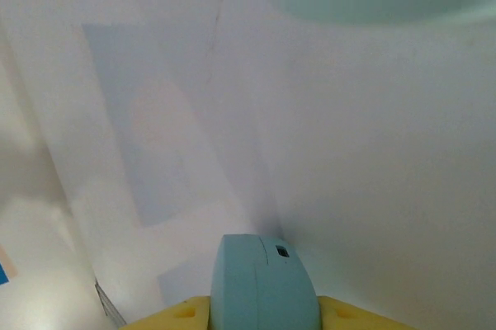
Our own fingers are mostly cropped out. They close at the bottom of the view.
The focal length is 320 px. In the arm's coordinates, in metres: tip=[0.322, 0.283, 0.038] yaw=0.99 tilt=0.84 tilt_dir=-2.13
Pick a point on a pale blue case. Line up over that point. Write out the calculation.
Pale blue case: pixel (263, 322)
Where the gripper would land: (318, 277)
Gap right in the image ≈ 0.011 m, ignoring height (the point only appears left of the landing spot because of the viewpoint)
Gap up in the image ≈ 0.014 m, ignoring height (the point only appears below the landing spot because of the viewpoint)
Image right, in the arm's axes = (cos(yaw), sin(yaw)) = (cos(0.99), sin(0.99)) = (0.549, 0.836)
Image up, in the arm's axes = (-sin(yaw), cos(yaw)) = (-0.836, 0.549)
Move = gap right × image right + gap up × image up = 0.011 × (0.549, 0.836) + 0.014 × (-0.836, 0.549) = (-0.006, 0.017) m
Goal = tip + move = (0.322, 0.283) + (-0.006, 0.017) = (0.316, 0.300) m
Length of the move = √((-0.006)² + 0.017²) = 0.018 m
Lined up before moving (within 0.02 m)? 0.018 < 0.02, so yes
